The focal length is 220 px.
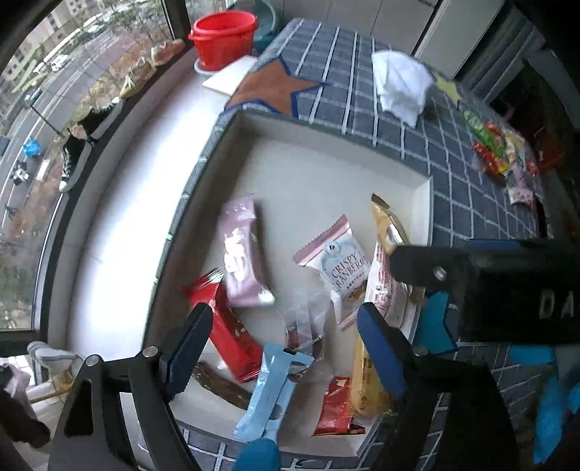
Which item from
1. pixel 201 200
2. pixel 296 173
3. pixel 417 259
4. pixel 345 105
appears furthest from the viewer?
pixel 345 105

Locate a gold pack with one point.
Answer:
(388,225)

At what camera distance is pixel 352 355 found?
0.174 meters

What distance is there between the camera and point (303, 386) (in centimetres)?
17.0

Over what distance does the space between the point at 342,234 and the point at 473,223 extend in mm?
210

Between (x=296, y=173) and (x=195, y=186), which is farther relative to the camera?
(x=296, y=173)

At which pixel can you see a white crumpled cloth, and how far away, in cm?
[400,84], 21.1 cm

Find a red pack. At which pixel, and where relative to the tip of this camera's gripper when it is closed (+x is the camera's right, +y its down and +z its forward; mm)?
[228, 330], offset (-43, 29, 27)

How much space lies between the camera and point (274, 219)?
200 mm

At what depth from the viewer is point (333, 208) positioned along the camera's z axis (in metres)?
0.206

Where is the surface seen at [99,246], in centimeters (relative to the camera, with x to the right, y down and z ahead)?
(-81.5, 0.3, 72.4)

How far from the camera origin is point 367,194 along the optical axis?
0.212 meters

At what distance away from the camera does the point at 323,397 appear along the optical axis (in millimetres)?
168

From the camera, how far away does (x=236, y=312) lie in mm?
179

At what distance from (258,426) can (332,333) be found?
102 millimetres

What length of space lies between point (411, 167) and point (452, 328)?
0.186m

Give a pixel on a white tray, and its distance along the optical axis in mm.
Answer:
[319,152], 217 mm

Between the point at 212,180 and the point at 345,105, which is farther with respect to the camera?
the point at 345,105

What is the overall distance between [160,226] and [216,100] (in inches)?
27.14

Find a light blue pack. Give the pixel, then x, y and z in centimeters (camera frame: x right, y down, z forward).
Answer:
[270, 391], at (-1.1, 10.8, 14.1)

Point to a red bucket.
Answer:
(223, 37)

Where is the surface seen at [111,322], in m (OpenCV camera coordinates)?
(-0.709, 0.310, 0.666)

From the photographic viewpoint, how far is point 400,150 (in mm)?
231
